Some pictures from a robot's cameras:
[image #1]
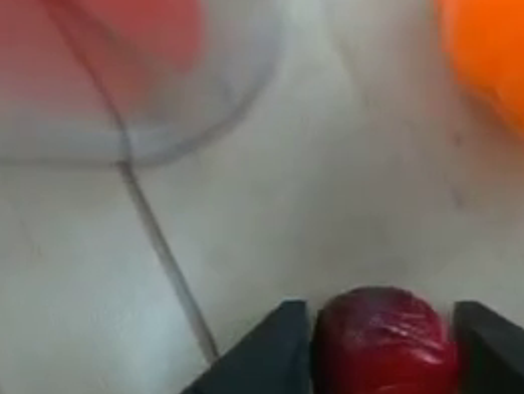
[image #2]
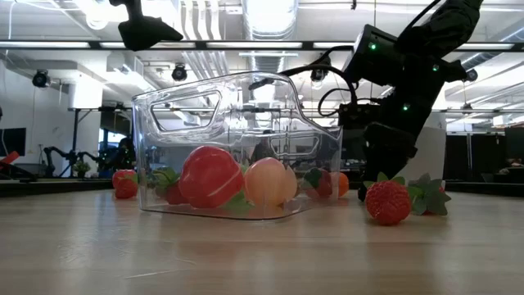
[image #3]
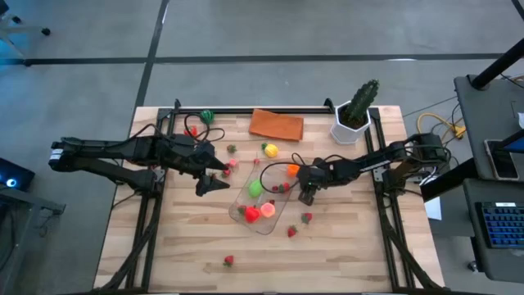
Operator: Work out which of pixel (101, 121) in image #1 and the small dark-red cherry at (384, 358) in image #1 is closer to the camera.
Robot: Going with the small dark-red cherry at (384, 358) in image #1.
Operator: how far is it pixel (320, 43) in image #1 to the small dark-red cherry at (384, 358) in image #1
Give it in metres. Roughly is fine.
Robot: Best guess: 0.06m.
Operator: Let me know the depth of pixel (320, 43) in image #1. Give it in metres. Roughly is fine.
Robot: Somewhere near 0.12m.
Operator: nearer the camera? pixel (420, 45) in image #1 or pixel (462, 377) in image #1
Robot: Looks like pixel (462, 377) in image #1.
